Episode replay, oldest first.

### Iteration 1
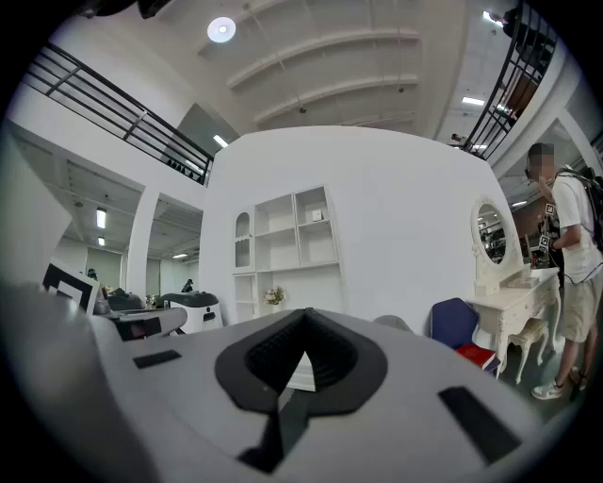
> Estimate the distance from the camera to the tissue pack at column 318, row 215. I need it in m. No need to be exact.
Its depth is about 1.1 m.
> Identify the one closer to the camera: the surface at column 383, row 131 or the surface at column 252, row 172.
The surface at column 383, row 131 is nearer.
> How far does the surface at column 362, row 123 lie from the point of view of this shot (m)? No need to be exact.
Roughly 3.6 m from the viewpoint.
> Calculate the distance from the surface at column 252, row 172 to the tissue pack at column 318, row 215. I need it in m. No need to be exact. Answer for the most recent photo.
It comes to 1.3 m.
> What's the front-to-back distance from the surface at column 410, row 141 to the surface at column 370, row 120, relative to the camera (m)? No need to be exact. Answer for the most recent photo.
Around 2.5 m, I think.

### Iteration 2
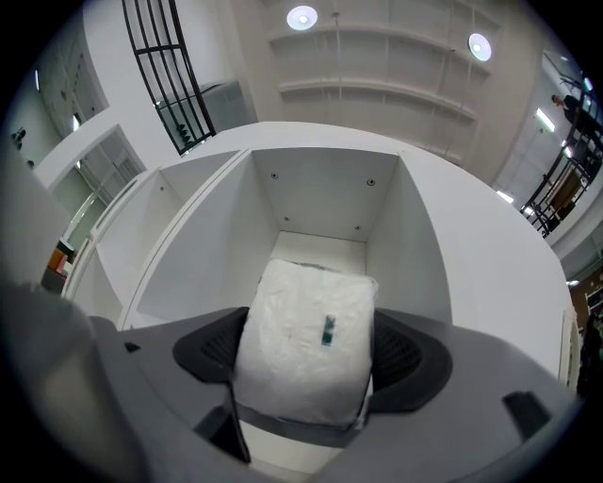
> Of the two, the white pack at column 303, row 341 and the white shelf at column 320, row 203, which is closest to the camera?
The white pack, by the look of it.
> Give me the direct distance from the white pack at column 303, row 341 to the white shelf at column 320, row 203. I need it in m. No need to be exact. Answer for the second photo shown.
I'd say 0.3 m.
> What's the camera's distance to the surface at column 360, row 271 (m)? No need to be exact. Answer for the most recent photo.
0.3 m.
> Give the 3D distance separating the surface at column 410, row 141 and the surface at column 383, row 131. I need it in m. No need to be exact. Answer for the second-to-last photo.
Roughly 0.3 m in a straight line.
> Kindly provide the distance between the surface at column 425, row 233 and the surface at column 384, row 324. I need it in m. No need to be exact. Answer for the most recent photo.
Best guess: 0.1 m.
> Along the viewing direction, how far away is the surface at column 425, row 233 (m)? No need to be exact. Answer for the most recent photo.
The depth is 0.1 m.
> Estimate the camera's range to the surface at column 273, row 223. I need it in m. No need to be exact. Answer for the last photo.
0.4 m from the camera.
